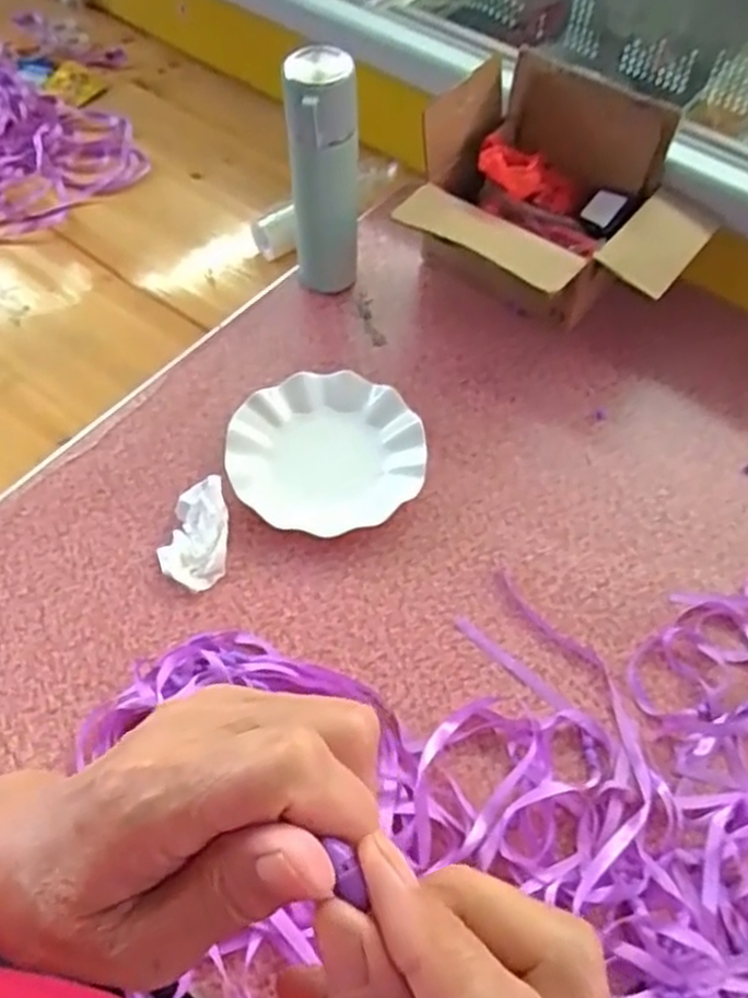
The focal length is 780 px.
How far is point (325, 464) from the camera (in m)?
0.74
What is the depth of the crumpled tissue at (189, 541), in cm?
70.1
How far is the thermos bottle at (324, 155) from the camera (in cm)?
79.9
